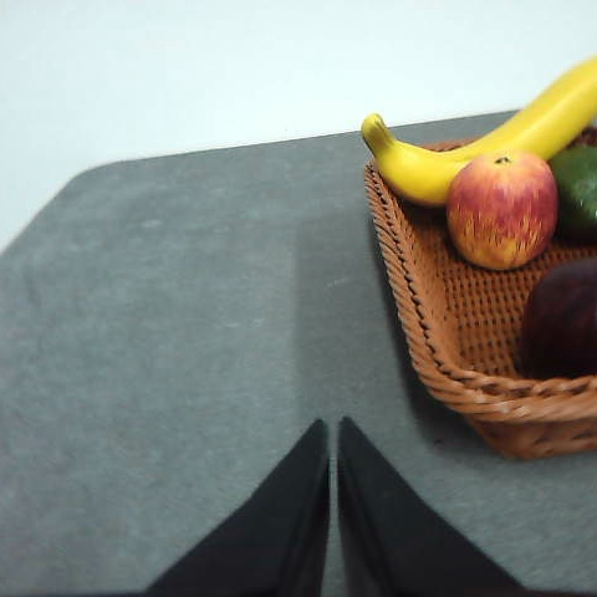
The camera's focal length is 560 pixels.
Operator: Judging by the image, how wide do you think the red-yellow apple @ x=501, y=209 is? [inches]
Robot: 2.7 in
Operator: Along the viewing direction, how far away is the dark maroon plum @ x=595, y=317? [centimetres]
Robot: 24.5 cm
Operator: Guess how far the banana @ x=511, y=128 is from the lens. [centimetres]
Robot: 40.6 cm
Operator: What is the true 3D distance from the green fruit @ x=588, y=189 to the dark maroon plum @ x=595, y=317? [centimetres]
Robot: 15.1 cm
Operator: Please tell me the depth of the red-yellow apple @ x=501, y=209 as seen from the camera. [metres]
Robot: 0.341 m
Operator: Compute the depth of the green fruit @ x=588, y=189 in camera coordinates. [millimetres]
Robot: 364 mm
